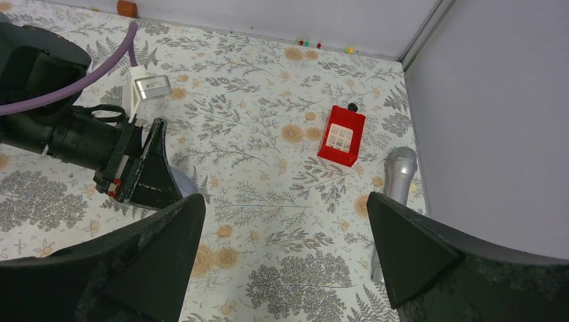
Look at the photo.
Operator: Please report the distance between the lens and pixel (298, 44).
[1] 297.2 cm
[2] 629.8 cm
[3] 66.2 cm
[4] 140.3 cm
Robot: [3]
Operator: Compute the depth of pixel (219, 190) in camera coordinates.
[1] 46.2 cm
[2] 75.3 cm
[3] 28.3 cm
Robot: [1]
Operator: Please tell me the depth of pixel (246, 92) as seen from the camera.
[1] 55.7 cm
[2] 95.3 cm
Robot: [1]
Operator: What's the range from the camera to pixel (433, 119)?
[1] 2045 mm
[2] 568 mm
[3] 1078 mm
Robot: [2]
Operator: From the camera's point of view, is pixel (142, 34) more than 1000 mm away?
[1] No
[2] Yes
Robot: [1]
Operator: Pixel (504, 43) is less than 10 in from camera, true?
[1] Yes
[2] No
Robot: [2]
